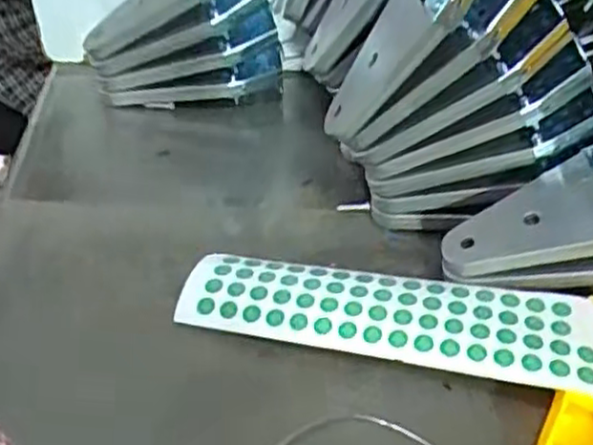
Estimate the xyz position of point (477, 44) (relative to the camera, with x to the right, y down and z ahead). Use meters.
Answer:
(0.095, -0.093, 0.371)

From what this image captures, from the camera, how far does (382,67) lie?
1.331ft

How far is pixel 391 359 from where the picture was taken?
357 millimetres

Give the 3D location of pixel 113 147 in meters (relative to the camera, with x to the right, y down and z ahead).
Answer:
(-0.147, -0.060, 0.578)

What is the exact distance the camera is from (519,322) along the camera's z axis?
0.361 m

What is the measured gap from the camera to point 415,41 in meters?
0.378

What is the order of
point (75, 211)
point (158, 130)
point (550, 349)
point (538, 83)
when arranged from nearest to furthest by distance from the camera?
point (550, 349), point (538, 83), point (75, 211), point (158, 130)

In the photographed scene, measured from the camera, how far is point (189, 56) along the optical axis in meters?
0.525

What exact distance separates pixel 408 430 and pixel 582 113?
203 millimetres

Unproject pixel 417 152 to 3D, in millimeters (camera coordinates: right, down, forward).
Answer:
(71, -41, 418)

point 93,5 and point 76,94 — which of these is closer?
point 93,5

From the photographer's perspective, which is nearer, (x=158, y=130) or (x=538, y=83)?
(x=538, y=83)

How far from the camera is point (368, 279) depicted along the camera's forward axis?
394 mm

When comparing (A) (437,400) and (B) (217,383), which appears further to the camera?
(B) (217,383)

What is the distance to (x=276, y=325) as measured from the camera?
1.233ft

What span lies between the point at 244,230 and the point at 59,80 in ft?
0.815

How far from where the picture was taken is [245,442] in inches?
14.67

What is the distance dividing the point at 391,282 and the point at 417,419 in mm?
80

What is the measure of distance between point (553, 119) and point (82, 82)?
1.191 ft

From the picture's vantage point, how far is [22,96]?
3.173 feet

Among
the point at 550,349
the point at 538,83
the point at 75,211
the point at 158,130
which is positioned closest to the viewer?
the point at 550,349

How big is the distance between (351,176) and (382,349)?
0.606 ft

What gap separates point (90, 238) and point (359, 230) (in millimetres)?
163
